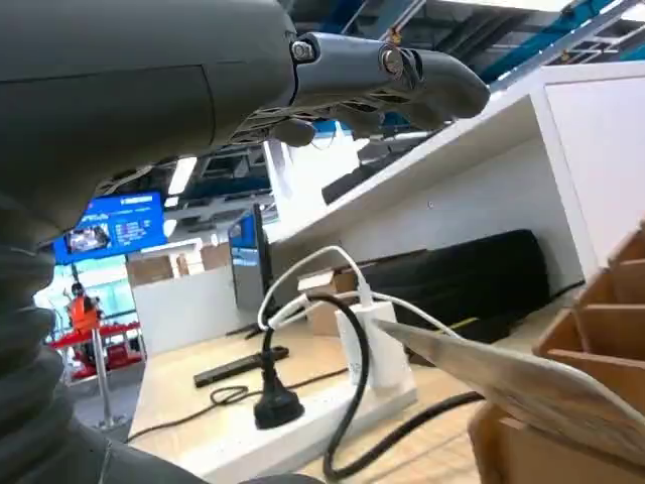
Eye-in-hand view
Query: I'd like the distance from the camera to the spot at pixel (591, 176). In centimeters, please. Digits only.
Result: 35.8
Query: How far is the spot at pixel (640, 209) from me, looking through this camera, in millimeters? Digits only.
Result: 374
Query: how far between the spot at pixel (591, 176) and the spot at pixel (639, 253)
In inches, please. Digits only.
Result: 9.1
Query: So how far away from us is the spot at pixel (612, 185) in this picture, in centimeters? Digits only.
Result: 36.5
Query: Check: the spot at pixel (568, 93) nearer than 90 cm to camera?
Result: Yes
